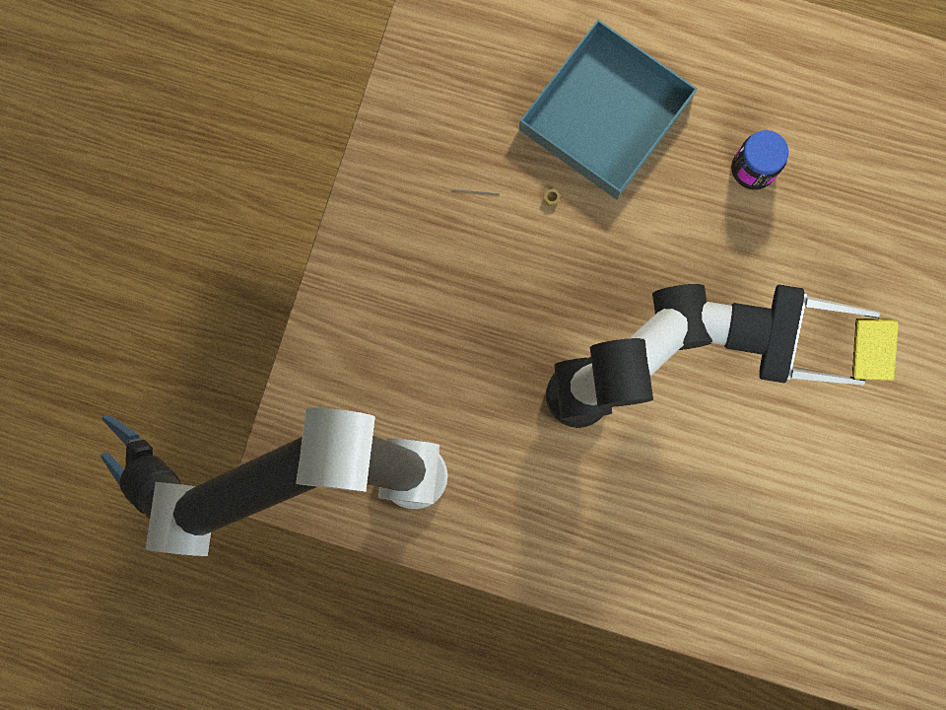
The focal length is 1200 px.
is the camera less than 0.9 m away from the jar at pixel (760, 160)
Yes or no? No
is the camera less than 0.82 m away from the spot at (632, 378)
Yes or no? No
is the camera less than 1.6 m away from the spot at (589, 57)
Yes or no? No
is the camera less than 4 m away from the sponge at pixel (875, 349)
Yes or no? Yes
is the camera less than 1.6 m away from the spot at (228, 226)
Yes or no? No
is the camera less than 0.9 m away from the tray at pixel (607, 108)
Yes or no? No
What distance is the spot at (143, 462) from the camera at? 1.64 m.
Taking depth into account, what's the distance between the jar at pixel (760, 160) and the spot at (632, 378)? About 0.50 m.
